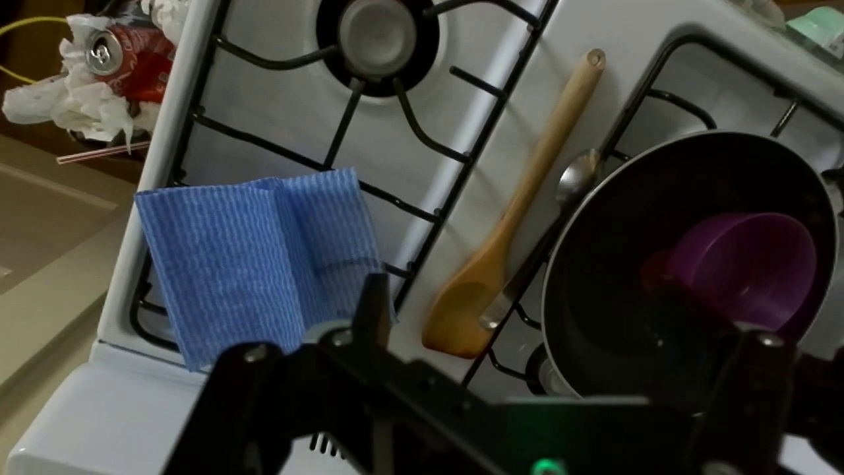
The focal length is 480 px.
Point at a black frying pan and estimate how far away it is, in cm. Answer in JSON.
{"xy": [610, 291], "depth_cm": 45.4}
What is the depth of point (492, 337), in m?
0.496
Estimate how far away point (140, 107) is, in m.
0.636
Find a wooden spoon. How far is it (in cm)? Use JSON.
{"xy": [491, 261], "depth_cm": 44.5}
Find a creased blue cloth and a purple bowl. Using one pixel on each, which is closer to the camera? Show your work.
Creased blue cloth: pixel (241, 263), depth ≈ 39.5 cm
Purple bowl: pixel (749, 271), depth ≈ 44.3 cm
Comparison: 39.5 < 44.3
Closer to the camera: creased blue cloth
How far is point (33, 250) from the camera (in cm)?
90.8
